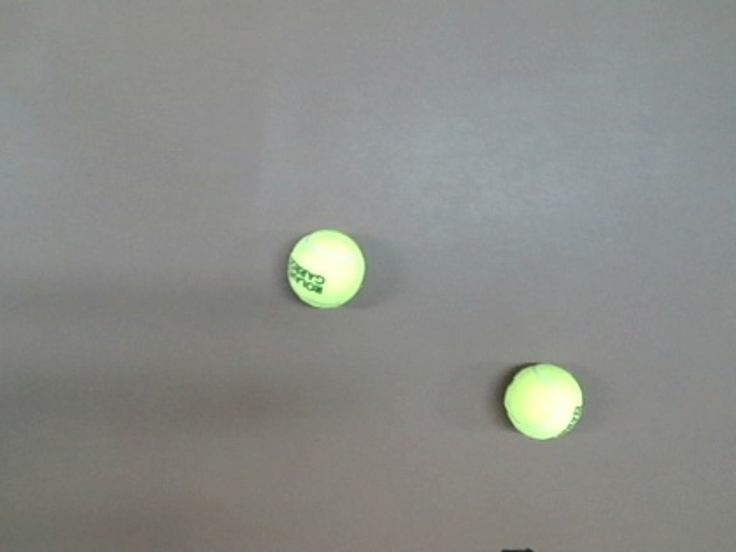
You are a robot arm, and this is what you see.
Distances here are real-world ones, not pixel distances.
Query: What is the distance between pixel (631, 528) and pixel (721, 253), measured point to point? Answer in a sentence.
Result: The real-world distance between pixel (631, 528) and pixel (721, 253) is approximately 28.0 cm.
Query: What is the distance between pixel (626, 349) and pixel (335, 118), measured point to point? Answer in a sentence.
Result: The real-world distance between pixel (626, 349) and pixel (335, 118) is approximately 35.0 cm.
Query: What is the distance between pixel (18, 498) and pixel (375, 118), measured point to point? Answer in a sentence.
Result: The real-world distance between pixel (18, 498) and pixel (375, 118) is approximately 51.2 cm.
Query: Range to pixel (335, 118)? Answer in a sentence.
Result: The distance between the lens and pixel (335, 118) is 63.0 cm.
Query: What's the depth to pixel (721, 253)? Answer in a sentence.
Result: The distance from the camera to pixel (721, 253) is 64.3 cm.
Query: What depth does the camera see pixel (631, 528) at? Answer in a sentence.
Result: The estimated depth of pixel (631, 528) from the camera is 66.2 cm.
